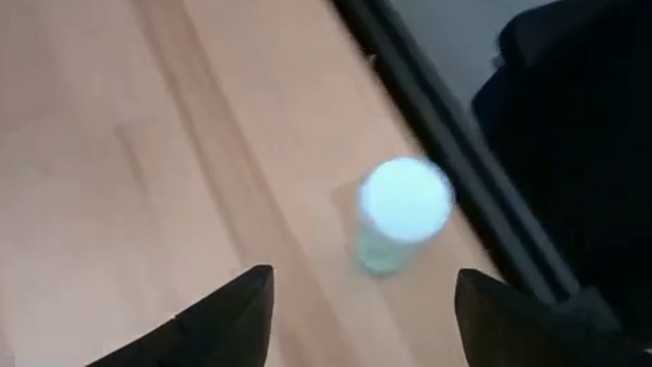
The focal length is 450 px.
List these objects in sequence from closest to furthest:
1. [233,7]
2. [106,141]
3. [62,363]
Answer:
[62,363]
[106,141]
[233,7]

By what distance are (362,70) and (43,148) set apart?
0.523 feet

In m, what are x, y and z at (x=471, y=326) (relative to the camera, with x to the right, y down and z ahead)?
(0.031, 0.031, 0.093)

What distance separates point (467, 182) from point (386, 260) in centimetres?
6.0

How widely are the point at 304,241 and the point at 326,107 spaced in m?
0.070

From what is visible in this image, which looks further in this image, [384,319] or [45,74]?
[45,74]

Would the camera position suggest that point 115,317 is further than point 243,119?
No

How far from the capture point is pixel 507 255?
19.0 cm

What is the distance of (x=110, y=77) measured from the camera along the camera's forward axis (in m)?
0.226

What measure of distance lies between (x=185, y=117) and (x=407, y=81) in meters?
0.111

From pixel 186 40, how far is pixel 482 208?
0.172 metres

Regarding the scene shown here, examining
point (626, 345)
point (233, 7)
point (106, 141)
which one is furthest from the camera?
point (233, 7)

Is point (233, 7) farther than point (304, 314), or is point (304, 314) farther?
point (233, 7)

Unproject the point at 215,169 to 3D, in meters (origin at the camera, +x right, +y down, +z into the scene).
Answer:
(-0.051, -0.006, 0.207)

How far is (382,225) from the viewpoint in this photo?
0.131m

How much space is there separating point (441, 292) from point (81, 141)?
0.180m

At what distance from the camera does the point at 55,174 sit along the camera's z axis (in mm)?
203

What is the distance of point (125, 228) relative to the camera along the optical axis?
0.193 metres

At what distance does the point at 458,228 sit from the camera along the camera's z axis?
7.80 inches

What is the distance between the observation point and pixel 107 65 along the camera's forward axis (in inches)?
9.04

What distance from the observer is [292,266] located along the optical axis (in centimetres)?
18.8

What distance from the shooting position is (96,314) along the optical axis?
0.177 metres

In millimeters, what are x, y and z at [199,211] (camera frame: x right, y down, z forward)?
(-56, 13, 197)
